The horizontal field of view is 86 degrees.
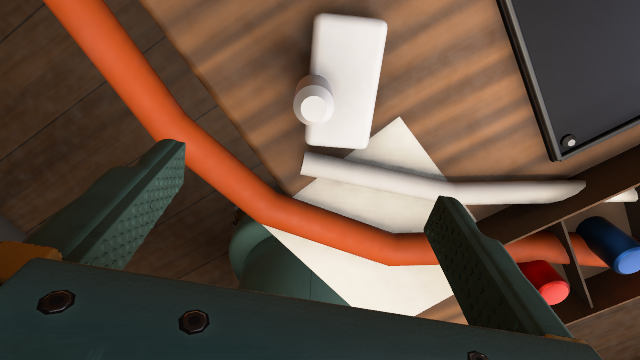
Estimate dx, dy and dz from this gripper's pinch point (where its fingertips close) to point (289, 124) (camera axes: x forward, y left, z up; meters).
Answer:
(0.239, 0.032, 0.067)

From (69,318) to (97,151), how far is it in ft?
4.37

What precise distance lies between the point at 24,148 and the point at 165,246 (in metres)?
0.57

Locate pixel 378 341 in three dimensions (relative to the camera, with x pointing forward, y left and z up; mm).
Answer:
(61, -10, -28)

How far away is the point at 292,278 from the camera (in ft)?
2.79

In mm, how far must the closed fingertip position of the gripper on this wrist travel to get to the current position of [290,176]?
271

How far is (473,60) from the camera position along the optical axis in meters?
0.36

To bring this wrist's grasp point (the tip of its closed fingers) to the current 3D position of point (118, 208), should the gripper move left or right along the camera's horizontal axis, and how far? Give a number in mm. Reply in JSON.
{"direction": "left", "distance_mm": 53}

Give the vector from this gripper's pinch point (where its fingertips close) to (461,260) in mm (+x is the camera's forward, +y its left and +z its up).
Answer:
(-25, -55, -26)

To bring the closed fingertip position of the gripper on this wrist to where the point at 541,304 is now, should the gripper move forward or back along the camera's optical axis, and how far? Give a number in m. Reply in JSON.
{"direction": "back", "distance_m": 0.051}

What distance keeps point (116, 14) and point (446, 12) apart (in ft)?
3.28

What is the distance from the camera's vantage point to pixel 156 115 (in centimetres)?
35.0

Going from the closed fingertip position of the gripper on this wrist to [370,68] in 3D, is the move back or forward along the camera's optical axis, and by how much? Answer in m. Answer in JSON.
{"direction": "forward", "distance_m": 0.180}

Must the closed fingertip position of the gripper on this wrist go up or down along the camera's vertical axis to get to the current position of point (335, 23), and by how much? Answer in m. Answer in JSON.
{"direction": "up", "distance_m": 0.147}

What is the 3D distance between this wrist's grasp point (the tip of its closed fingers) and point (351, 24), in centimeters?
22.1

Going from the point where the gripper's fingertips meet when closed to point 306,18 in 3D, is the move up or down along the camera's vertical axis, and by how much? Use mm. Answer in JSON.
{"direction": "up", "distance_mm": 165}

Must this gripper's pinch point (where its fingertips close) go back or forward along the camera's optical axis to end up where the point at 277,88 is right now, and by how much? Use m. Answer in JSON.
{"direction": "forward", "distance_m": 0.221}

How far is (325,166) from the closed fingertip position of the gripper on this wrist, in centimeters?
23.2

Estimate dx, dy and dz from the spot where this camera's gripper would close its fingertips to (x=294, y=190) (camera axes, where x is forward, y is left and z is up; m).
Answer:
(0.278, 0.029, -0.009)

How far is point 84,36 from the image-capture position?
1.032ft
